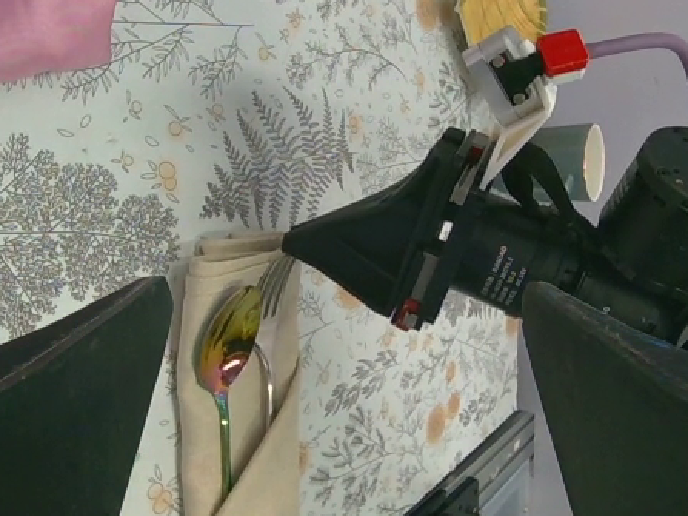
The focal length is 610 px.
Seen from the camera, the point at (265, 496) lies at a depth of 15 inches.
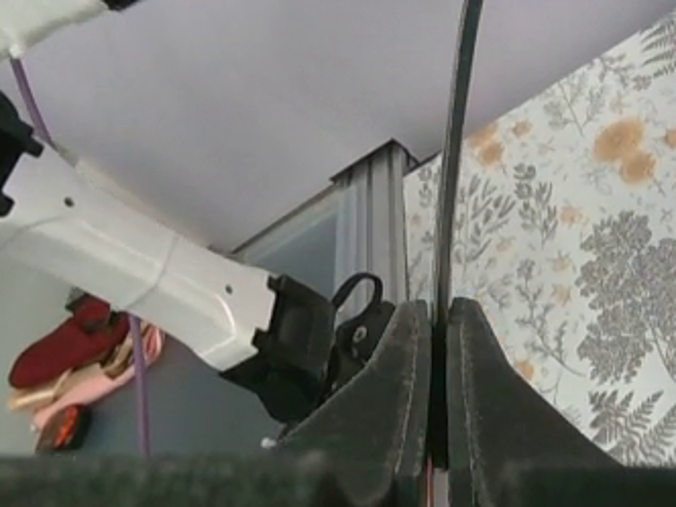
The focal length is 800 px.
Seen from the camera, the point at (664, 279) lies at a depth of 21 inches.
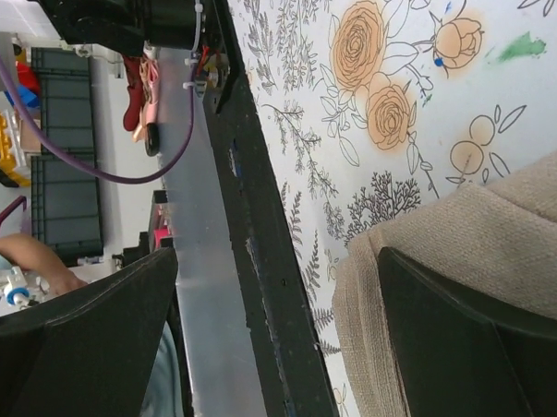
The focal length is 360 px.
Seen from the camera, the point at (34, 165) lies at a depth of 80 inches.
